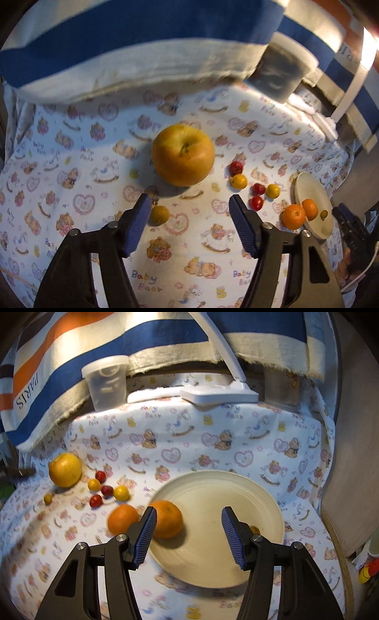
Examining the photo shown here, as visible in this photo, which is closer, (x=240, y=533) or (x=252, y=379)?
(x=240, y=533)

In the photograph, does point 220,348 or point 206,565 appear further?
point 220,348

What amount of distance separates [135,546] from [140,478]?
0.225 m

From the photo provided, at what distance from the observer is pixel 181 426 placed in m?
0.226

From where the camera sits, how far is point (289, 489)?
227mm

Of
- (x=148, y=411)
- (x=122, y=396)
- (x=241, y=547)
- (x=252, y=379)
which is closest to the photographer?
(x=241, y=547)

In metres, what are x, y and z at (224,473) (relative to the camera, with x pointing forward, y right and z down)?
(0.253, 0.061, 0.003)

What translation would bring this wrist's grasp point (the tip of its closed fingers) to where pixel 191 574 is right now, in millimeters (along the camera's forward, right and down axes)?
(0, 1, 75)

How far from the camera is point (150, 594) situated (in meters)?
0.116

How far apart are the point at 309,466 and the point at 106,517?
1.297 ft

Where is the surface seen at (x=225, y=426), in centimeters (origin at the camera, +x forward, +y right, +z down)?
(21.9, 5.8, -7.2)

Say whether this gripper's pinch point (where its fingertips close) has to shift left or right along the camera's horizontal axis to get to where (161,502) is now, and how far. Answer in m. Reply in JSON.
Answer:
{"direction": "left", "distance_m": 0.036}

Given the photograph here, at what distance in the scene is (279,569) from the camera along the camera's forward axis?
13.4cm

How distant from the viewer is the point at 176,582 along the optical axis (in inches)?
5.15

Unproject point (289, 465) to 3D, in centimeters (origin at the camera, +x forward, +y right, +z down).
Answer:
(21.9, 17.9, -1.2)

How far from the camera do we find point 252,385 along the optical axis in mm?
263

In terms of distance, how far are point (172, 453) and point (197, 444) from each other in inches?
1.88

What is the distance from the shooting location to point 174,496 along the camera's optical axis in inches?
9.19

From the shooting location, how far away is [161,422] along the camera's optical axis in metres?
0.225

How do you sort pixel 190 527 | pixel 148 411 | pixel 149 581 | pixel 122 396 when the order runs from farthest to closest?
pixel 122 396 → pixel 148 411 → pixel 190 527 → pixel 149 581

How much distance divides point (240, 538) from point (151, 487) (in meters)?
0.218

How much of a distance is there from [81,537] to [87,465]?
192 mm

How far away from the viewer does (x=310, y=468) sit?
0.739 feet

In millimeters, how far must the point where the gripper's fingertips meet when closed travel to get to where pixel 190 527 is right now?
72

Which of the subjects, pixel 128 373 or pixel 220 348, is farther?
pixel 128 373

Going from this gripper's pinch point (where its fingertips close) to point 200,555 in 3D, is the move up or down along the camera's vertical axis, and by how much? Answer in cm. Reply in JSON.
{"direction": "down", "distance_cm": 6.5}

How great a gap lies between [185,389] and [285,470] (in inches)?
8.91
